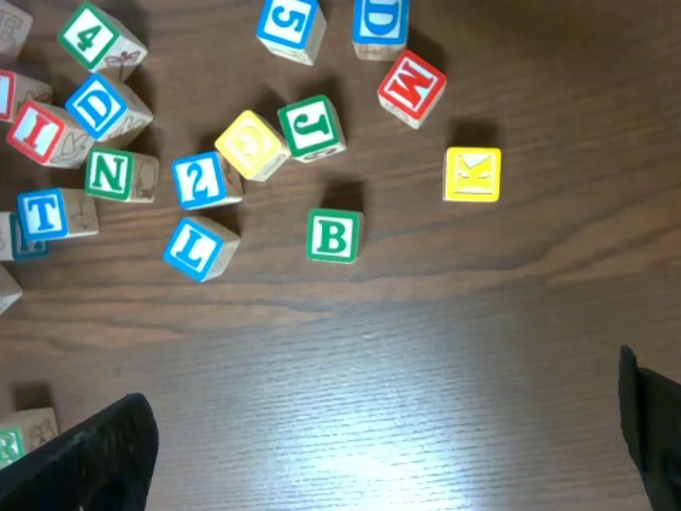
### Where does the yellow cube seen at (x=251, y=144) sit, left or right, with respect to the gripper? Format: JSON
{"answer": "left"}

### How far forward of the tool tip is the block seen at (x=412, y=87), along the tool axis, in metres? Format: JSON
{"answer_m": 0.206}

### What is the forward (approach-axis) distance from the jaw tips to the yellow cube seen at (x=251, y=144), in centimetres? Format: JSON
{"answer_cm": 20.2}

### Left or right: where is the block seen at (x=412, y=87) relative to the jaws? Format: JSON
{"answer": "right"}

